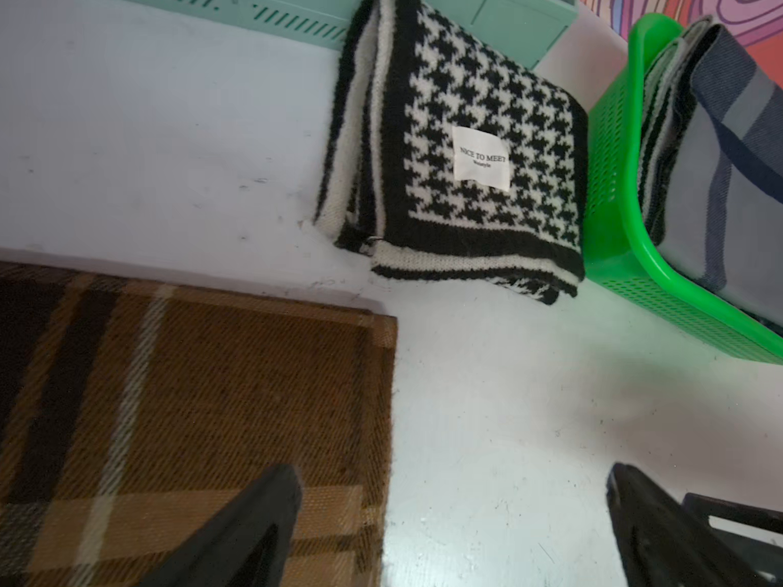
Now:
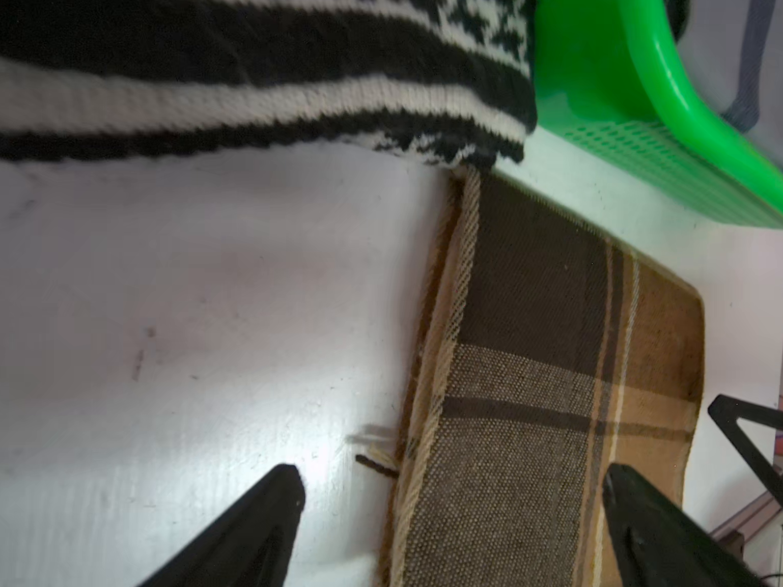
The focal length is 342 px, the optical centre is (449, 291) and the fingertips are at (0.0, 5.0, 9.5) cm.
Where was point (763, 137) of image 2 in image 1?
[732, 294]
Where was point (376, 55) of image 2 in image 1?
[516, 247]
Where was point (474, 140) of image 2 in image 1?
[551, 282]
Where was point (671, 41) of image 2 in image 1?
[651, 245]
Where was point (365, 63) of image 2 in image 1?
[511, 250]
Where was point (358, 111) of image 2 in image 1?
[504, 267]
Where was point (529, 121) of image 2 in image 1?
[580, 275]
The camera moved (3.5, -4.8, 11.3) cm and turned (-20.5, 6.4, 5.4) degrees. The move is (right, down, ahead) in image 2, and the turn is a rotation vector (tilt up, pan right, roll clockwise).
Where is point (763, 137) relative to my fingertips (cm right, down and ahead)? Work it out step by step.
Match in image 1: (732, 294)
Lens distortion: small
With the camera's turn undone = (732, 294) rotated by (20.5, -6.4, -5.4) degrees = (684, 146)
Disparity in x = 684 - 763 = -79 px
Pixels from centre = 684 - 449 = 235 px
Depth = (focal length * move right - pixels from centre * move ahead) / disparity = (342 * 3.5 - 235 * 11.3) / (-79) = (1197 - 2655.5) / (-79) = -1458.5 / (-79) = 18.5 cm
Right of the camera ~ 17.0 cm
Down from the camera ~ -7.8 cm
Offset = (right, down, depth) - fingertips = (17.0, -7.8, 18.5) - (0.0, 5.0, 9.5) = (17.0, -12.8, 9.0) cm
Is that point where the fingertips would close? no
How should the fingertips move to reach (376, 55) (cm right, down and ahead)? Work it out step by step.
Match in image 1: (516, 247)
Lens distortion: small
With the camera's turn undone = (516, 247) rotated by (20.5, -6.4, -5.4) degrees = (471, 107)
Disparity in x = 471 - 376 = 95 px
Pixels from centre = 471 - 449 = 22 px
Depth = (focal length * move right - pixels from centre * move ahead) / disparity = (342 * 3.5 - 22 * 11.3) / 95 = (1197 - 248.6) / 95 = 948.4 / 95 = 10.0 cm
Right of the camera ~ -2.1 cm
Down from the camera ~ -6.5 cm
Offset = (right, down, depth) - fingertips = (-2.1, -6.5, 10.0) - (0.0, 5.0, 9.5) = (-2.1, -11.5, 0.5) cm
Is that point where the fingertips would close? no
